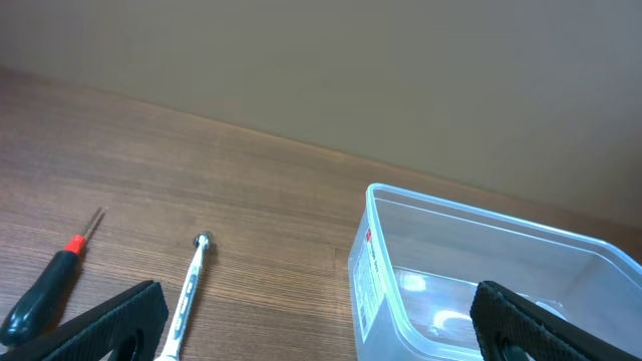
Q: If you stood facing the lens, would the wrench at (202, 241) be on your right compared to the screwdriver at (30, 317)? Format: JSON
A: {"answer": "no"}
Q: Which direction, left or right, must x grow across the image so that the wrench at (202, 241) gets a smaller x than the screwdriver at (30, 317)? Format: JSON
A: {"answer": "left"}
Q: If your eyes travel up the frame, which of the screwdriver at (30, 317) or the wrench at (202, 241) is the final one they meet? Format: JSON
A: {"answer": "the wrench"}
